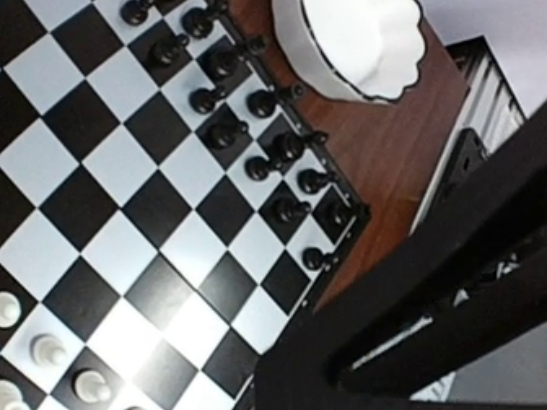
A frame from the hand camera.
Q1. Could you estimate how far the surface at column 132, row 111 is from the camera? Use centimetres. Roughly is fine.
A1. Approximately 29 centimetres.

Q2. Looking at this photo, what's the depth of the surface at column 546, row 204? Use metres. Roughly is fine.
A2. About 0.08 metres from the camera.

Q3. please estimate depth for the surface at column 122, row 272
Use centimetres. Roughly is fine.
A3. I'd estimate 28 centimetres.

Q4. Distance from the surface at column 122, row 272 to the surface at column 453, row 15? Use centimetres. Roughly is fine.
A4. Estimated: 46 centimetres.

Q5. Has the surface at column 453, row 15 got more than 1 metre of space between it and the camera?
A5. No.

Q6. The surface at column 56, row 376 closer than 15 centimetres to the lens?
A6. No.

